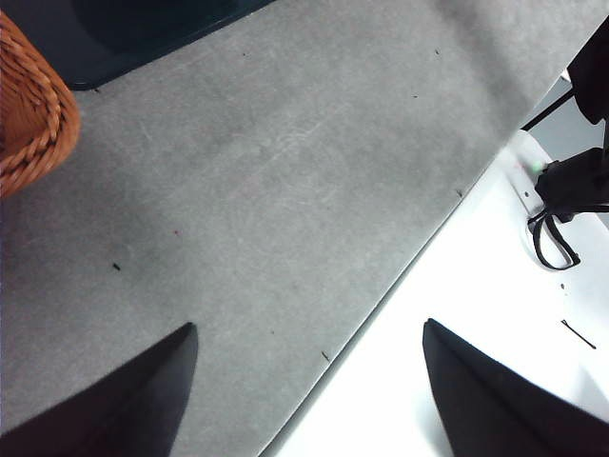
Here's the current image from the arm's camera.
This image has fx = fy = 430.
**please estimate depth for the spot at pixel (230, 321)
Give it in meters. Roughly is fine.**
approx. 0.30 m

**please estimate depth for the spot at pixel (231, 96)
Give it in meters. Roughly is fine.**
approx. 0.34 m

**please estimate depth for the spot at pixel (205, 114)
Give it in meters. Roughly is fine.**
approx. 0.33 m

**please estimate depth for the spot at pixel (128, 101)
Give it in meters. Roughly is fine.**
approx. 0.31 m

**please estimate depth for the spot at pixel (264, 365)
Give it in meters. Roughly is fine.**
approx. 0.30 m

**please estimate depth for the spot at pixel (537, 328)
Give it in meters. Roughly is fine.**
approx. 0.43 m

